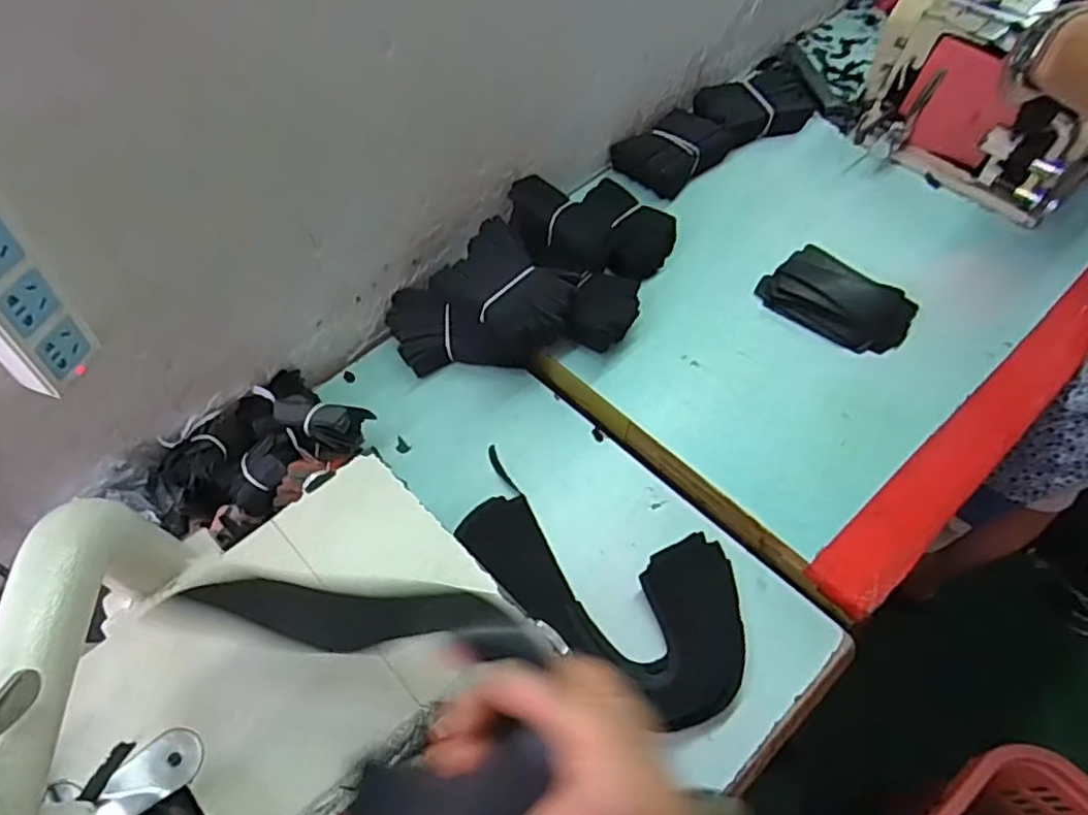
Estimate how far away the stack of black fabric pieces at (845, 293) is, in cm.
70.5
